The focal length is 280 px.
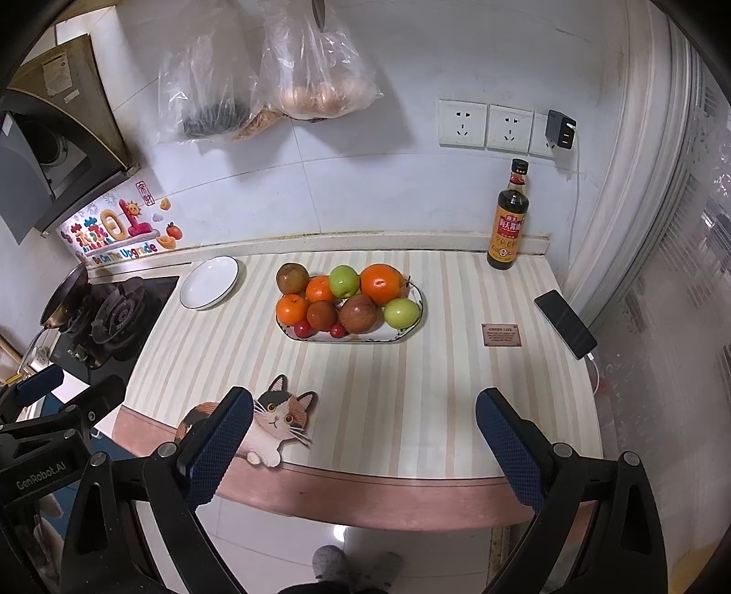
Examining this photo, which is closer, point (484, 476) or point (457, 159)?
point (484, 476)

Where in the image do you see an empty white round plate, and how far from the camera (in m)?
[209,281], 0.655 m

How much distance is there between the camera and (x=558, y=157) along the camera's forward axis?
0.398m

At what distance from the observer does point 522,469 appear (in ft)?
0.226

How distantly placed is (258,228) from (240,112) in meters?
0.332

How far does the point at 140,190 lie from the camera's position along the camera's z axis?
539 mm

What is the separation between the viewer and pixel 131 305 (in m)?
0.626

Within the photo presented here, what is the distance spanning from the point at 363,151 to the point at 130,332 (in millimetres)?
746

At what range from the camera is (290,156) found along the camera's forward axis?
48.9cm

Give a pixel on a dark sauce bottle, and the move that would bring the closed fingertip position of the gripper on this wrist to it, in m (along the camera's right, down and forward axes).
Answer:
[508, 218], offset (0.277, -0.213, 0.344)

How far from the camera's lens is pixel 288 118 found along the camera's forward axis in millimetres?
422

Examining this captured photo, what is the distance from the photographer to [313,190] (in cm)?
55.5

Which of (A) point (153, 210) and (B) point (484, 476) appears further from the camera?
(A) point (153, 210)

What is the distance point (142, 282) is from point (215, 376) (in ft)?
1.469

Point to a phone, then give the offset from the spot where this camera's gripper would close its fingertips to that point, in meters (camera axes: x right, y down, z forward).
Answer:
(564, 323), offset (0.397, -0.011, 0.329)

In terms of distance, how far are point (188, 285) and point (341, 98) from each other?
0.593 metres

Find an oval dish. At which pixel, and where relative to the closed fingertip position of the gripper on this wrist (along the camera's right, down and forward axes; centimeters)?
[365,339], offset (0.2, 1.4, 35.5)

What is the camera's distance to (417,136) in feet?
1.434

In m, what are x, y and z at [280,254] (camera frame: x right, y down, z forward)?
(-0.213, -0.142, 0.691)

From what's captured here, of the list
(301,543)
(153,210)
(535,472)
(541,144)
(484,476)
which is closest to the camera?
(535,472)

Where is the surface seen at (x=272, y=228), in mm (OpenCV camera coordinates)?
(-223, -200, 647)
